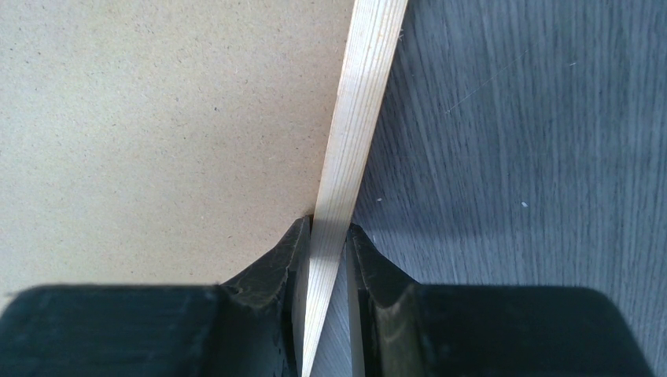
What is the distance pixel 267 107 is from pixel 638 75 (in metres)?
0.124

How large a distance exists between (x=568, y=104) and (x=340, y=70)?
0.079 meters

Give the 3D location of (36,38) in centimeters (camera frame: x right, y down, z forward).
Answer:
(-11.9, -6.1, 13.5)

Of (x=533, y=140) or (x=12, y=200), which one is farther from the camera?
(x=12, y=200)

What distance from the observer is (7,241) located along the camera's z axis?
20.8 cm

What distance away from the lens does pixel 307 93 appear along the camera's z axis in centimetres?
12.3

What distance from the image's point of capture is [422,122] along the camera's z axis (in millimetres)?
130

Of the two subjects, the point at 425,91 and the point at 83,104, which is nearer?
the point at 425,91

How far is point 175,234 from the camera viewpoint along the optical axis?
179 mm

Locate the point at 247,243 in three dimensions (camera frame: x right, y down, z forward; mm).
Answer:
(-44, 27, 171)

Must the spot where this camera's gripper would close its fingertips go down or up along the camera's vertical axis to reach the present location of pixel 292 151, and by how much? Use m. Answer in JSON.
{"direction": "up", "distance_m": 0.032}

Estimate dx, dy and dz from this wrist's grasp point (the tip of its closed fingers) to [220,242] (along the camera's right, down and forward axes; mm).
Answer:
(-56, 10, 25)

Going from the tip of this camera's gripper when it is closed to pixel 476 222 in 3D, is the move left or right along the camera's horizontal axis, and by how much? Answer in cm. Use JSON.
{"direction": "right", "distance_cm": 6.4}

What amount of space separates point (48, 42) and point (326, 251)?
13.9 cm

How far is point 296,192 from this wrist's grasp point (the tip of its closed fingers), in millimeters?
21

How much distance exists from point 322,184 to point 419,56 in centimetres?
5.8

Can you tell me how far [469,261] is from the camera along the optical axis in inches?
6.19

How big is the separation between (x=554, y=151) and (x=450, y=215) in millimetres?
46

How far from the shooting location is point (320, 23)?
0.111m

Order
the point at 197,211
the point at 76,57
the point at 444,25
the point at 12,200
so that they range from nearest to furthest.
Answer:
the point at 444,25 < the point at 76,57 < the point at 197,211 < the point at 12,200

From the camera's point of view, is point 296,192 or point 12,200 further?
point 12,200

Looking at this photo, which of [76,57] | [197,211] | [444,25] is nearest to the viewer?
[444,25]

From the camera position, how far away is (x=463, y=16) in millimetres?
110

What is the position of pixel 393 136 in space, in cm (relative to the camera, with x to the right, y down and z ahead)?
(2.3, -2.1, 13.4)

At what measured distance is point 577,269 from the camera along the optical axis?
0.147m

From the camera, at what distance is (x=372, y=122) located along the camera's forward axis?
0.383 ft

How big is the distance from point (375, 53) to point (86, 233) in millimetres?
187
